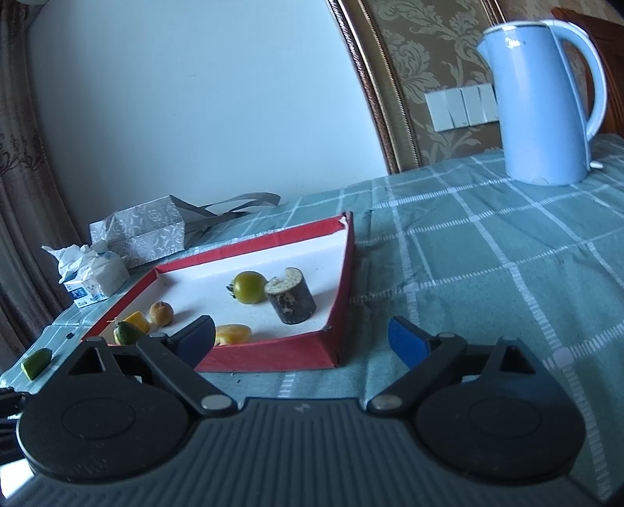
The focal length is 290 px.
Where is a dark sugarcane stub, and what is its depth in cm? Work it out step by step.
Position in the image: (289, 295)
Edge pixels: (281, 279), (305, 320)
Apparent size = sqrt((305 - 281)^2 + (320 - 279)^2) = 48 px
Actual size: about 4.0 cm
Depth = focal length * actual size / apparent size = 290 * 4.0 / 48 = 24.2 cm
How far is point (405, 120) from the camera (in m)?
0.564
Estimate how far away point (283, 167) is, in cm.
76.2
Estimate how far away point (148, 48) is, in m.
0.656
